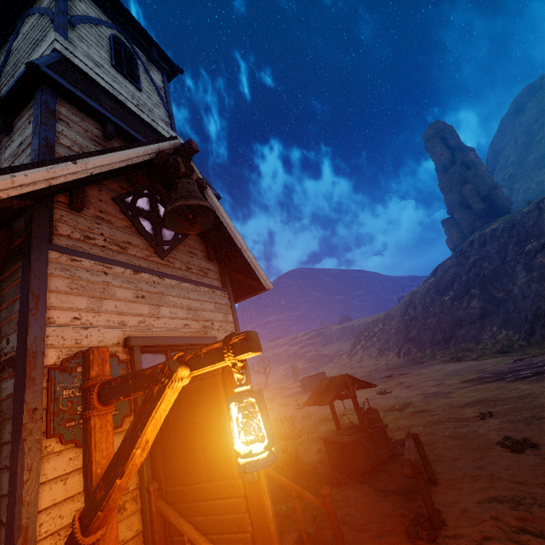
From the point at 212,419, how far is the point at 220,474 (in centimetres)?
55

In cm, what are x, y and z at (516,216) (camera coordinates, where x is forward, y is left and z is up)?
(3419, -3061, 700)

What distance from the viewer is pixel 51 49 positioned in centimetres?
529

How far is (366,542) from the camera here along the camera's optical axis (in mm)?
4371

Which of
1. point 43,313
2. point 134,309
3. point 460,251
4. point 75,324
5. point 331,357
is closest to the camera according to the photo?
point 43,313

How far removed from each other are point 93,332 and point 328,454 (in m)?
7.61

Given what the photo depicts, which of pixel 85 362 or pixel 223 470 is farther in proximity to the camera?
pixel 223 470

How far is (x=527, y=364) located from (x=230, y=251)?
1669cm

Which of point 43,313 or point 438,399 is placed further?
point 438,399

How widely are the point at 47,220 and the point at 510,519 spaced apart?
25.2 feet

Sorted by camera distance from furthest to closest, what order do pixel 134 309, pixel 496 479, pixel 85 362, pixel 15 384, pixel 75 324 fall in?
pixel 496 479, pixel 134 309, pixel 75 324, pixel 15 384, pixel 85 362

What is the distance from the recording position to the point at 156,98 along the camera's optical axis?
8.26 metres

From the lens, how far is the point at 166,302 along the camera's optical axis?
4.77m

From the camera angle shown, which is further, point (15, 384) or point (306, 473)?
point (306, 473)

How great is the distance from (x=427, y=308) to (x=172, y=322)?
4248cm

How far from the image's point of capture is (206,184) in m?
5.89

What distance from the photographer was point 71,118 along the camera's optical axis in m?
4.61

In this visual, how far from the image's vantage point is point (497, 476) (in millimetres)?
5148

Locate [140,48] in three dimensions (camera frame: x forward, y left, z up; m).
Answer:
(8.54, 4.12, 7.00)

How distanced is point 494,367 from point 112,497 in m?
19.8

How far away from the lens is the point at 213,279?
6.45 m

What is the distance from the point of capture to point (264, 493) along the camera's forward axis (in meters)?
2.71

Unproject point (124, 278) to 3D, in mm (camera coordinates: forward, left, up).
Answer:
(4227, 2292, -86)
